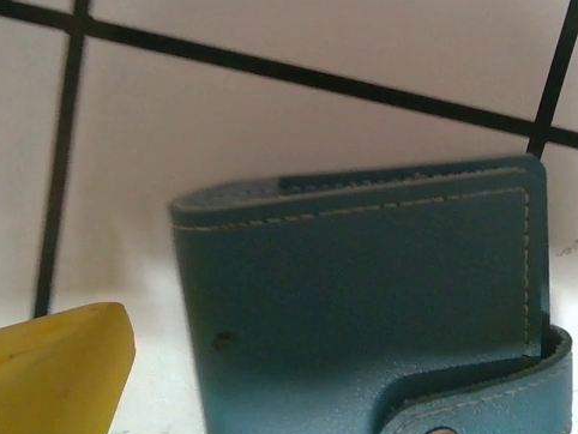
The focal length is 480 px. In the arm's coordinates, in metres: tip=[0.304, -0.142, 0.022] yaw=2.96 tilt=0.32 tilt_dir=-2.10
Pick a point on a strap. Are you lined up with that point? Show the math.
Strap: pixel (489, 392)
Spot straight below the gripper: (362, 327)
Offset right in the image ≈ 0.025 m
Offset up in the image ≈ -0.013 m
Image right, in the arm's axes = (cos(yaw), sin(yaw)) = (cos(2.96), sin(2.96)) = (-0.984, 0.181)
Image up, in the arm's axes = (-sin(yaw), cos(yaw)) = (-0.181, -0.984)
Move = offset right * image right + offset up * image up = 0.025 * (-0.984, 0.181) + (-0.013) * (-0.181, -0.984) = (-0.022, 0.017) m
Goal = tip + move = (0.304, -0.142) + (-0.022, 0.017) = (0.282, -0.125) m
Length of the move = sqrt((-0.022)^2 + 0.017^2) = 0.028 m
Lined up (within 0.02 m)? 0.028 >= 0.02, so no
